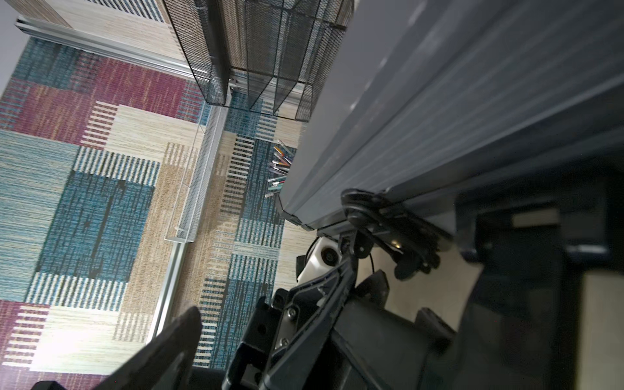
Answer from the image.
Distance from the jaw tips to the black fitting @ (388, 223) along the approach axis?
About 3.7cm, forward only.

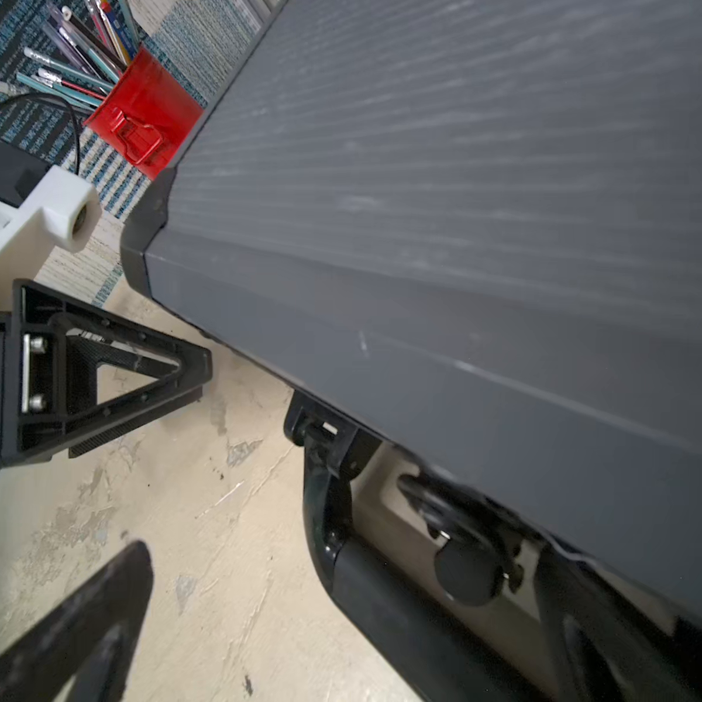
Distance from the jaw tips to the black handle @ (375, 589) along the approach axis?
About 2.3cm, forward only.

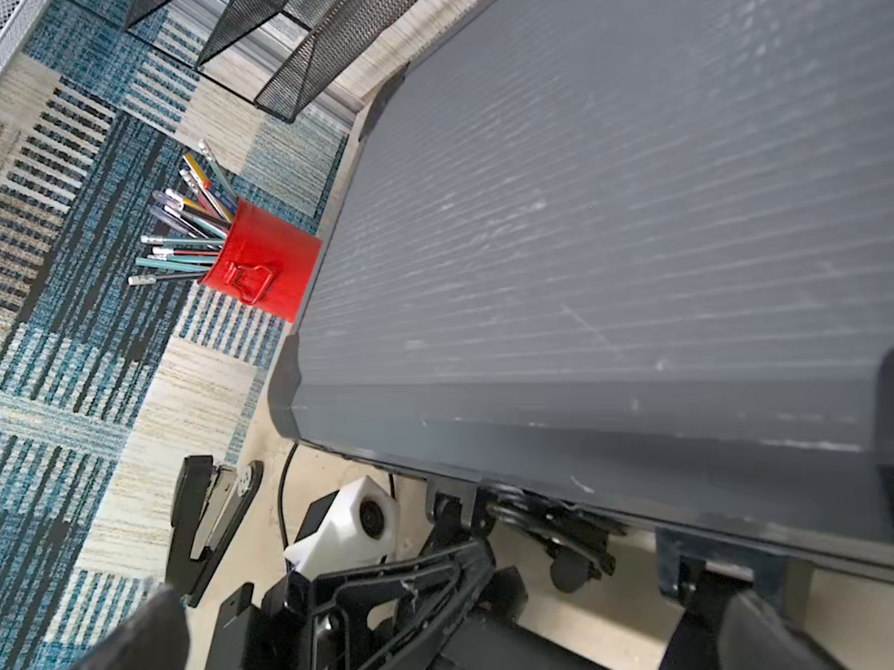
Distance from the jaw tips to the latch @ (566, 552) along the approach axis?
About 8.8cm, forward only.

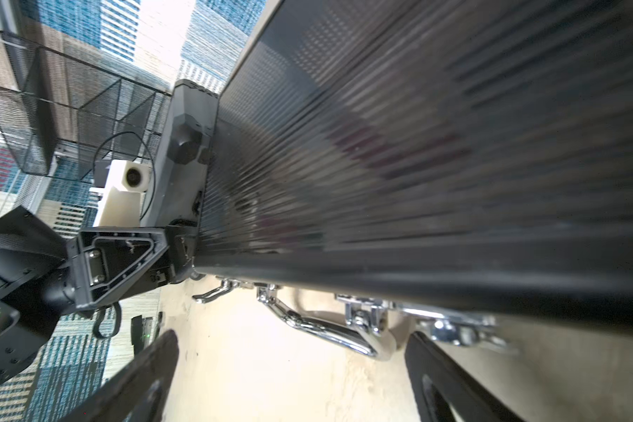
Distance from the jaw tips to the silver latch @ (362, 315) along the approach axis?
About 1.8cm, forward only.

